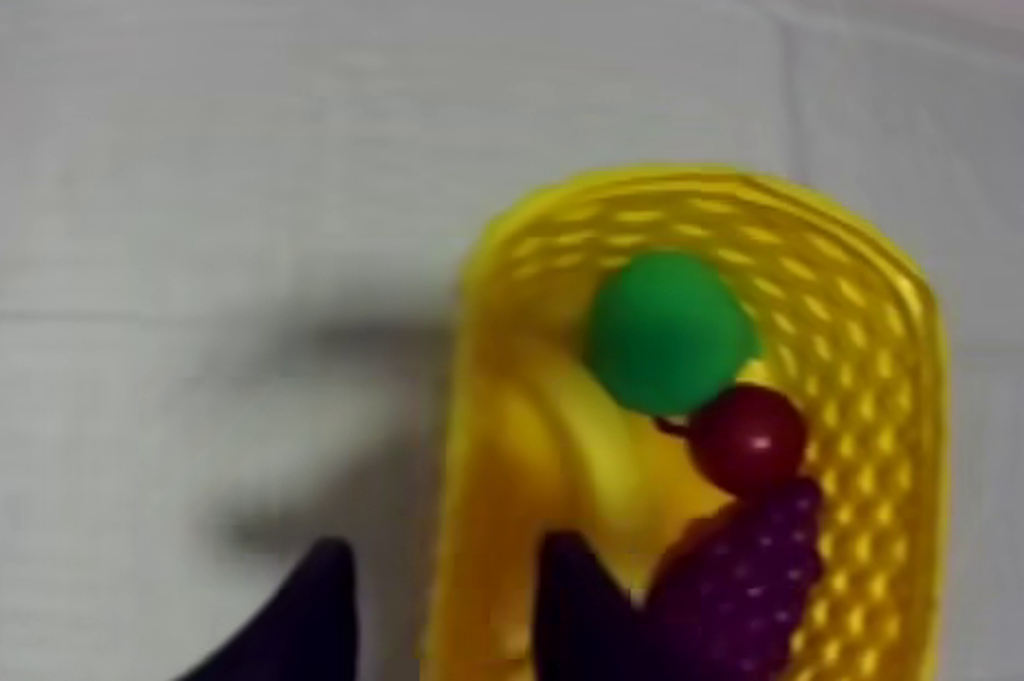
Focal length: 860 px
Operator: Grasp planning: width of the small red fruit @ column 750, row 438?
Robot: 1.8 in wide.
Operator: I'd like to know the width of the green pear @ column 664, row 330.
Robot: 2.4 in
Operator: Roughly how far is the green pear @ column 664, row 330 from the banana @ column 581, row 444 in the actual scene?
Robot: It comes to 2.2 in.
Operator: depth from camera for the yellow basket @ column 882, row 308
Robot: 11.7 in from the camera.
